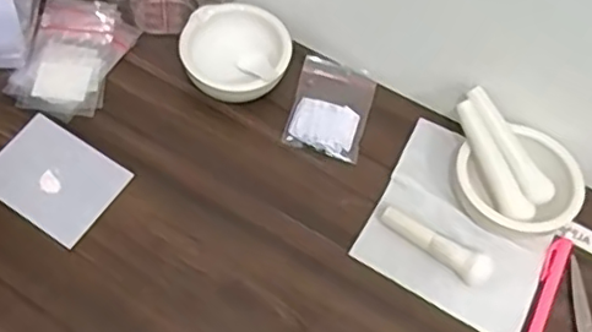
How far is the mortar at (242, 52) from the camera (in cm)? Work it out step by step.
Edges: (177, 50), (293, 50)
True span: about 10.7 cm
Span in the image = 293 - 177 = 116 px
Focal length: about 700 px
Distance from the camera = focal length * true span / span in the image = 700 * 10.7 / 116 = 64.6 cm
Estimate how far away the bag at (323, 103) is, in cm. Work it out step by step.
Edges: (343, 66), (318, 151)
True span: about 8.2 cm
Span in the image = sqrt((343 - 318)^2 + (151 - 66)^2) = 89 px
Distance from the camera = focal length * true span / span in the image = 700 * 8.2 / 89 = 64.5 cm
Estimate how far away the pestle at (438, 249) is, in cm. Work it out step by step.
Edges: (379, 219), (490, 276)
True span: about 9.9 cm
Span in the image = sqrt((490 - 379)^2 + (276 - 219)^2) = 125 px
Distance from the camera = focal length * true span / span in the image = 700 * 9.9 / 125 = 55.4 cm
